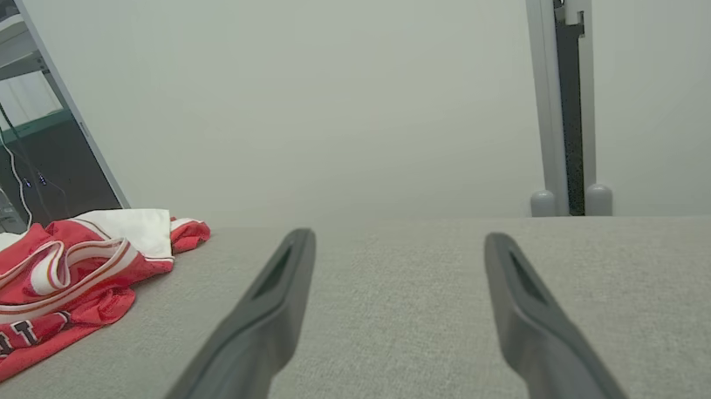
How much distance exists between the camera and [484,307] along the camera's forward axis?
0.897 ft

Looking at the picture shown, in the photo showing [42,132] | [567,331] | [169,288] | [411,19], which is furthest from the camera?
[42,132]

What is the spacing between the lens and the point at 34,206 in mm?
1988

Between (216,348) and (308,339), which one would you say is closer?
(216,348)

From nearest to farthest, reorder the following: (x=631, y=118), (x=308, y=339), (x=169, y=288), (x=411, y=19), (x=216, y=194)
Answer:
(x=308, y=339) → (x=169, y=288) → (x=631, y=118) → (x=411, y=19) → (x=216, y=194)

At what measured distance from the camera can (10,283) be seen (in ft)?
1.362

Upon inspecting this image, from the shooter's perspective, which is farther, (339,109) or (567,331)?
(339,109)

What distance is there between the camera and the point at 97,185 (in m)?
2.216

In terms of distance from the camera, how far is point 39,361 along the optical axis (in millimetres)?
388

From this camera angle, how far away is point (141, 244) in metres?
0.547

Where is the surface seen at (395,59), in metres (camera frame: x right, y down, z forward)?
(0.068, -0.225, 0.717)

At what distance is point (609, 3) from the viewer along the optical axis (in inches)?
22.02

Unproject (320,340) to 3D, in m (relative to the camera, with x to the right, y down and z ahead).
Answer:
(-0.024, 0.098, 0.292)

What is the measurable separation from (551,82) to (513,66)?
0.202ft

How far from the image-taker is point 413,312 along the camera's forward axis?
29.0cm

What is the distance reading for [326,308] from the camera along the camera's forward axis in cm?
32.7

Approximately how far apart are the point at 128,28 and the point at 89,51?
135mm

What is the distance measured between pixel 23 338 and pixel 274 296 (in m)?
0.434

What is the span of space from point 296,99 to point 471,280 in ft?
1.982

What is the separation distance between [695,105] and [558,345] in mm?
670

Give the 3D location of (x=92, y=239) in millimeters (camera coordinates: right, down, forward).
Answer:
(-270, 42, 467)

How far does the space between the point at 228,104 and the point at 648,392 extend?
0.862 meters

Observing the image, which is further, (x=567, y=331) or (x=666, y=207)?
(x=666, y=207)
